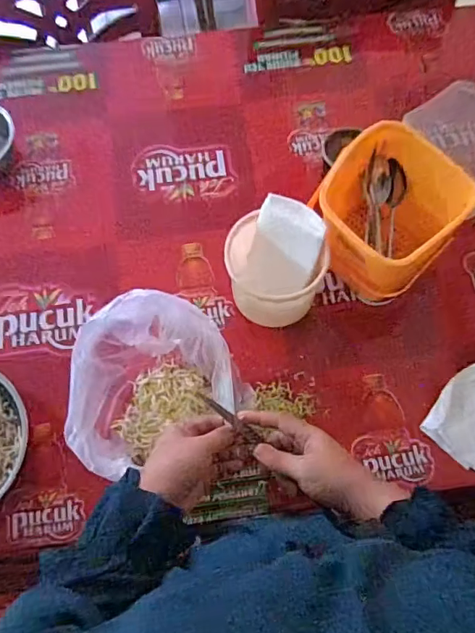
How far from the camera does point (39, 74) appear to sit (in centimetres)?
85.9

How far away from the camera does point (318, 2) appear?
2.979 ft

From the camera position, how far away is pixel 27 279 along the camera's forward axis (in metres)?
0.73

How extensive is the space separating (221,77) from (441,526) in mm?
756

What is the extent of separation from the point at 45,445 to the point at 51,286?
0.23m

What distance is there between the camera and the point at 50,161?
2.617 ft

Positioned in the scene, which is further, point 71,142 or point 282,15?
point 282,15

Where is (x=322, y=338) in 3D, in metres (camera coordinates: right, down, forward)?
(0.118, 0.032, 0.676)

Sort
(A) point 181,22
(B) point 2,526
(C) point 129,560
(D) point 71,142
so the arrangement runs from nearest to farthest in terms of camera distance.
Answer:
(C) point 129,560, (B) point 2,526, (D) point 71,142, (A) point 181,22

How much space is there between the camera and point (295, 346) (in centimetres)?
67.2

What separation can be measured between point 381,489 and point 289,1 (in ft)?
2.78

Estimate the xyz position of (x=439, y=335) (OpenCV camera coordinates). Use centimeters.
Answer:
(28.1, 2.8, 67.9)

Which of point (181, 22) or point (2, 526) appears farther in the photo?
point (181, 22)

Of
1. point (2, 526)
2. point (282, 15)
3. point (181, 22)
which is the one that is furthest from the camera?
point (181, 22)

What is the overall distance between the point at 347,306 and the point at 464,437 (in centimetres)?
23.0

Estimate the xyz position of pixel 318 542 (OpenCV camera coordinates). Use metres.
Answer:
(0.068, 0.190, 0.399)

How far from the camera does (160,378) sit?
25.40 inches

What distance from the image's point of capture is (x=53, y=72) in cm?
86.3

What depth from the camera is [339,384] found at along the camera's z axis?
0.65 m

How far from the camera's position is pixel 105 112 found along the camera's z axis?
0.83 m

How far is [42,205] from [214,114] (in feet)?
1.01

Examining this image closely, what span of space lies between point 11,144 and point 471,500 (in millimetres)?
817

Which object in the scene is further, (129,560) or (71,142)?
(71,142)
